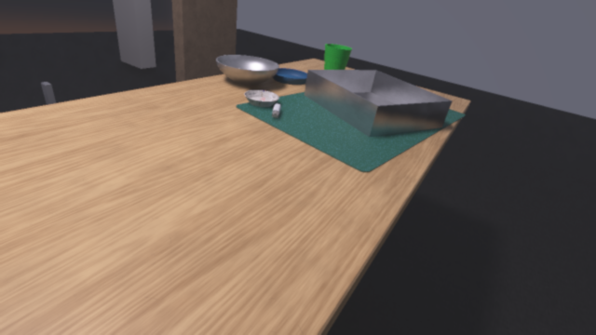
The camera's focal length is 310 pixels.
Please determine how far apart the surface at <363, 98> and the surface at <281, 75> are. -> 37 centimetres
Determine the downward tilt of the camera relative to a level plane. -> 30 deg
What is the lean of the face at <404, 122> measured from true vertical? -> 0 deg
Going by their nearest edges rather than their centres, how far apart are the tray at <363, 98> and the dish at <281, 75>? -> 8 centimetres
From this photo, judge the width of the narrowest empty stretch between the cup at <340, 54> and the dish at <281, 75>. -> 9 centimetres
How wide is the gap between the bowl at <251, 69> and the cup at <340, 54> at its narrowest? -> 19 centimetres
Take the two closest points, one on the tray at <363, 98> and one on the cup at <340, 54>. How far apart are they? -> 12 centimetres
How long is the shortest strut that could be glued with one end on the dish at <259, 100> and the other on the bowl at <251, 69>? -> 5 centimetres
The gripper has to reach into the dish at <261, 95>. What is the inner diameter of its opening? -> 7 centimetres
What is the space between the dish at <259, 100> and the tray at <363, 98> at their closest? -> 10 centimetres
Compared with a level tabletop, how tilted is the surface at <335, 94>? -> 90 deg
